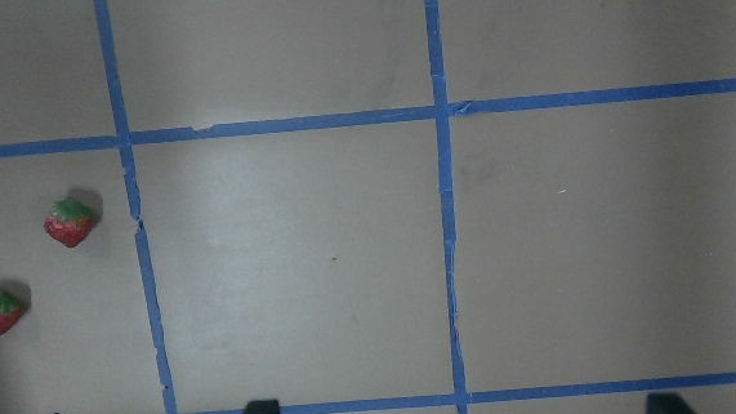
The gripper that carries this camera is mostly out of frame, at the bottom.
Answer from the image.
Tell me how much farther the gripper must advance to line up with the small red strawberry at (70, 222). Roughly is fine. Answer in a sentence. The approach depth from the fingertips to the small red strawberry at (70, 222) is about 28 centimeters.
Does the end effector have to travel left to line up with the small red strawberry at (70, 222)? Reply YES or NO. YES
